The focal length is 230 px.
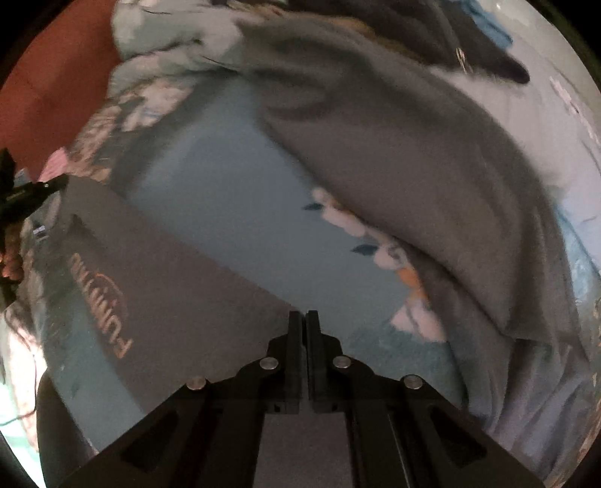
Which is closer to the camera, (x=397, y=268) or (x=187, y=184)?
(x=397, y=268)

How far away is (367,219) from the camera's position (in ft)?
0.635

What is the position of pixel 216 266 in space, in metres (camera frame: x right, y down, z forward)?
(-0.075, 0.009, 0.204)

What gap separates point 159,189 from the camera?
241mm

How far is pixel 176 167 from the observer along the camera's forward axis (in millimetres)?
245

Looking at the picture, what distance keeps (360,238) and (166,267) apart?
0.629ft

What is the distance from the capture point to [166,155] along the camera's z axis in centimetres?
25.6

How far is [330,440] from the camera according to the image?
145 mm

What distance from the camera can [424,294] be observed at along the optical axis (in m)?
0.171

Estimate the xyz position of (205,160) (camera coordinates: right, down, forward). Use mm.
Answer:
(-109, -113, 239)

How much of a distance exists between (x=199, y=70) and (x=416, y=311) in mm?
481

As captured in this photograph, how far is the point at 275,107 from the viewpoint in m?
0.228

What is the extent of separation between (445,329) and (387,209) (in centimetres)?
11.6

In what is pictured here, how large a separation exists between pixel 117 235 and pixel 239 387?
28.7cm

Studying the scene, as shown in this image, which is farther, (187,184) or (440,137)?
(187,184)

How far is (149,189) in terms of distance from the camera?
0.245 m

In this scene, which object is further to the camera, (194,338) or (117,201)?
(117,201)
